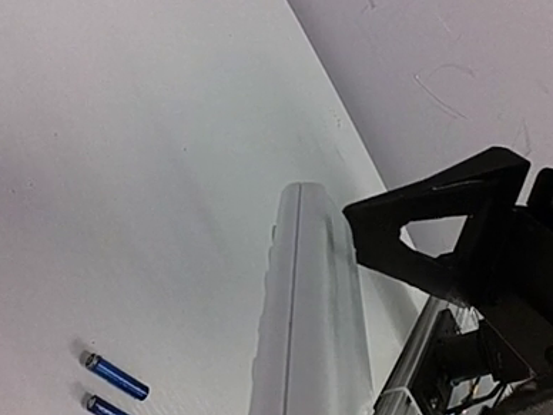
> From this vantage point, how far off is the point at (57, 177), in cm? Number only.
29.8
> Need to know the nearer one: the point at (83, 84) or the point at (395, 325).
point at (83, 84)
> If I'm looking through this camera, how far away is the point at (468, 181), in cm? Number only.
16.5
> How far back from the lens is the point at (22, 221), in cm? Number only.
26.6
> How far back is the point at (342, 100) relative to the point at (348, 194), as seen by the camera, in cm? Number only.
13.4
